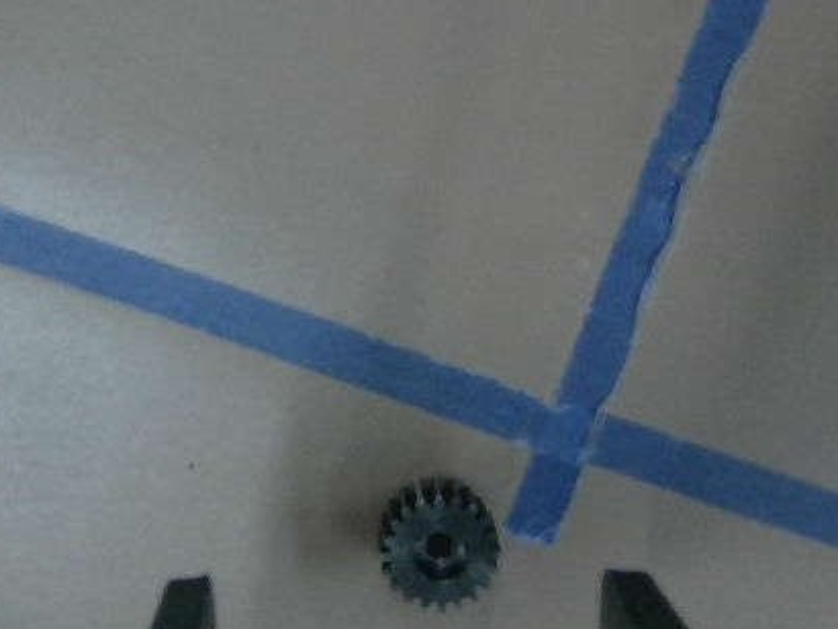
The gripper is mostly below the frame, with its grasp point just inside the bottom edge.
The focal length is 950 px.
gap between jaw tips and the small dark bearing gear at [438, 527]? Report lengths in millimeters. 20 mm.
